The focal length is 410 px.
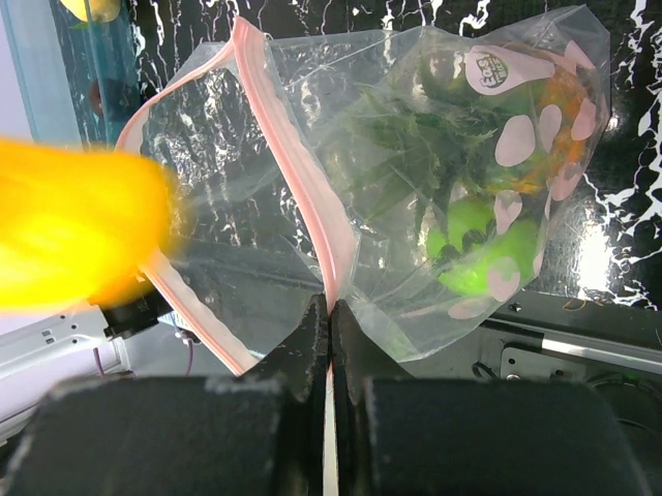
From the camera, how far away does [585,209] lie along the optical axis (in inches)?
12.66

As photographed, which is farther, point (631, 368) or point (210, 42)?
point (210, 42)

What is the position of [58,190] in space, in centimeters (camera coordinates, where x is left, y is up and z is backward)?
(8.7, 1.9, -12.6)

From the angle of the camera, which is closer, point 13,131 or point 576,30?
point 576,30

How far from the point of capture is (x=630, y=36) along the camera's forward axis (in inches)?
10.97

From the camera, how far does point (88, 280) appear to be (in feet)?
0.435

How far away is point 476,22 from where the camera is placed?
12.96 inches

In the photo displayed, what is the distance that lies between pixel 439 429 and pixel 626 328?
0.384 meters

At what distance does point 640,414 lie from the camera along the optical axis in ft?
0.962

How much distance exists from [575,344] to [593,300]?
4.6 cm

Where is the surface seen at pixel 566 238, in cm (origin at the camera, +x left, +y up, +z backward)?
(-19.3, 1.2, -33.6)

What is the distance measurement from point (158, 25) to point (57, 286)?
0.542 metres

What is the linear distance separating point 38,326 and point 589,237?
60.5 cm

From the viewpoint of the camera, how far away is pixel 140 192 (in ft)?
0.450

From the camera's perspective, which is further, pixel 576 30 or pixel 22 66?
pixel 22 66

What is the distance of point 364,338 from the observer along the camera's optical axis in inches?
4.06

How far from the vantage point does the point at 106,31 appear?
0.569 metres

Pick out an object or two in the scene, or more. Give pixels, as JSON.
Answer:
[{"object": "pink zip strip", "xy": [295, 176]}, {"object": "green ball", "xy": [481, 248]}]
